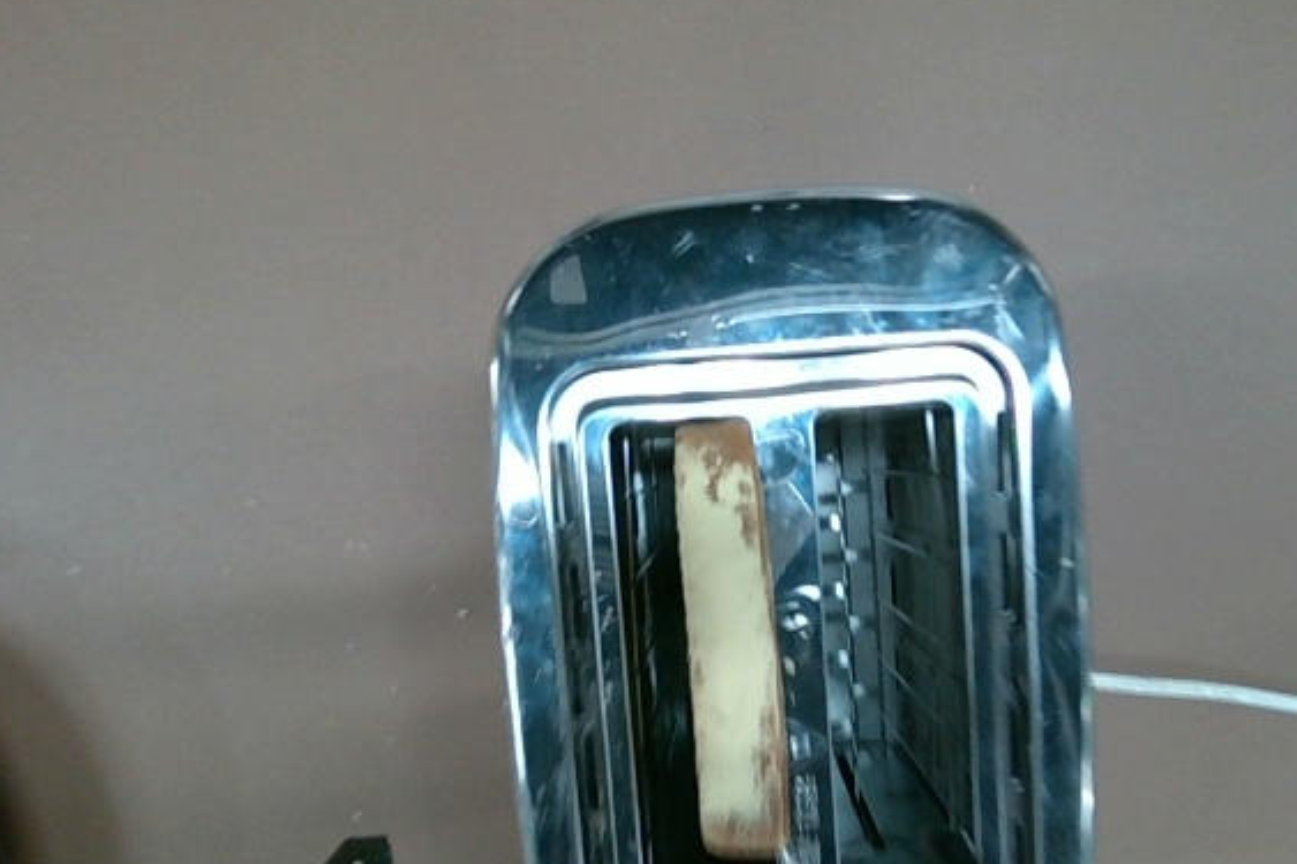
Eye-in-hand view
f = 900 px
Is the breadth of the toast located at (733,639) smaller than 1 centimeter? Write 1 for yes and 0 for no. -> 0
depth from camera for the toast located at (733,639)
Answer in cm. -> Roughly 20.4 centimeters
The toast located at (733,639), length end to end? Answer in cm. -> Roughly 10.4 centimeters
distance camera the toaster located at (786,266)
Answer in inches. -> Roughly 8.7 inches
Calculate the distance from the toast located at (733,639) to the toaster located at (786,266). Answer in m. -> Roughly 0.092 meters
